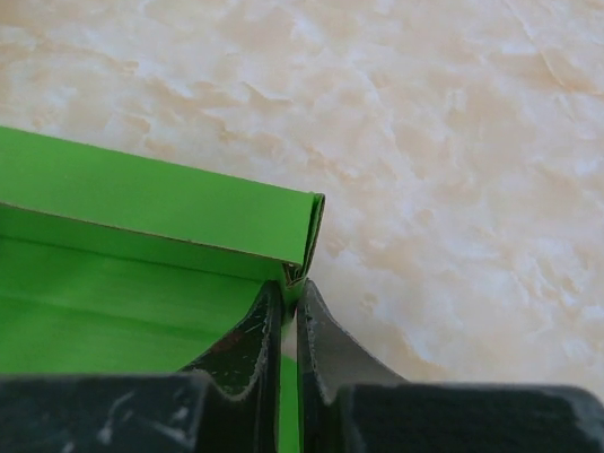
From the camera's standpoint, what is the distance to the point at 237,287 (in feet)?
0.60

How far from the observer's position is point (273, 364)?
0.266ft

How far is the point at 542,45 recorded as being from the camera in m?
0.27

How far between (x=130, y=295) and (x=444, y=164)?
16.3 centimetres

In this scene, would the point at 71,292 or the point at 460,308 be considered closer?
the point at 71,292

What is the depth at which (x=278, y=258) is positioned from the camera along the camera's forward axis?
0.361 feet

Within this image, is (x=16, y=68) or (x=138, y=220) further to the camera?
(x=16, y=68)

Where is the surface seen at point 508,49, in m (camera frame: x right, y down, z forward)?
(0.126, -0.108, 0.267)

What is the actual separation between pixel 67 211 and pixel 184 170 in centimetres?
2.9

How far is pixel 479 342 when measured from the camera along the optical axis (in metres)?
0.20

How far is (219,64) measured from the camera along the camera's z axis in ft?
0.76

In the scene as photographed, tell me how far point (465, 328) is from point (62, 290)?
17.1 centimetres

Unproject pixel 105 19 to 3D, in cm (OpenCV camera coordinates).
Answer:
(-10.3, -10.9, 23.2)

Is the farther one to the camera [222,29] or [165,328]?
[222,29]

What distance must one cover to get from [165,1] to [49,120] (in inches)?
3.66

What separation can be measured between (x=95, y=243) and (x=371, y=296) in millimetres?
116

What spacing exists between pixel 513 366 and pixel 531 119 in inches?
5.49

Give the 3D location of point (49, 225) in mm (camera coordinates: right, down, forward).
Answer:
(-90, 0, 157)

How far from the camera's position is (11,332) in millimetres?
165

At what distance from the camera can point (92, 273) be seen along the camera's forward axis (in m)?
0.18

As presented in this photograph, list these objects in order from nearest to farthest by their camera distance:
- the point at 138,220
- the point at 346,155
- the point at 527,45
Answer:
1. the point at 138,220
2. the point at 346,155
3. the point at 527,45

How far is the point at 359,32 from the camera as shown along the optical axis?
0.835ft

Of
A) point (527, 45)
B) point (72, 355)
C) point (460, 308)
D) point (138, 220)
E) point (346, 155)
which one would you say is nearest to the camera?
point (138, 220)
